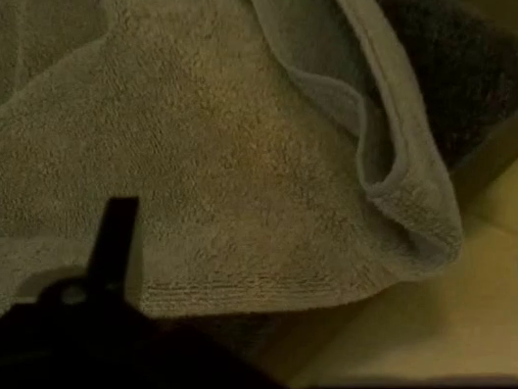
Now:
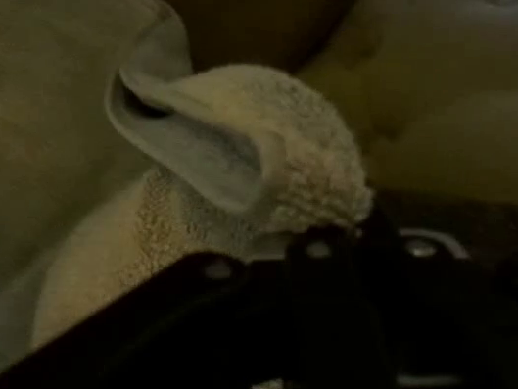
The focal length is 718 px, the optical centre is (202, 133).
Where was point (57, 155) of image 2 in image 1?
out of view
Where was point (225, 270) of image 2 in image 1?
on the gripper
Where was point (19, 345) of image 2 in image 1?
out of view
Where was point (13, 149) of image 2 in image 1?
out of view
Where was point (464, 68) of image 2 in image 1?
out of view
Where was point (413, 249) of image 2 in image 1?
on the gripper
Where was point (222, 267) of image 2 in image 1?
on the gripper
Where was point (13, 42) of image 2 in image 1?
out of view
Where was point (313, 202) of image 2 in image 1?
on the gripper
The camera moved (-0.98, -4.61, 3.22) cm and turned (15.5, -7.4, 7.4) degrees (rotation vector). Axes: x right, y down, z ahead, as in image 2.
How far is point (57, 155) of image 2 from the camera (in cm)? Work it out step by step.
Match in image 1: out of view, so can't triangulate
Estimated depth ≈ 50.0 cm
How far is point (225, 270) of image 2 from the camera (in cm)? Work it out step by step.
Match in image 1: it moves with the camera, so can't triangulate
Estimated depth ≈ 11.8 cm
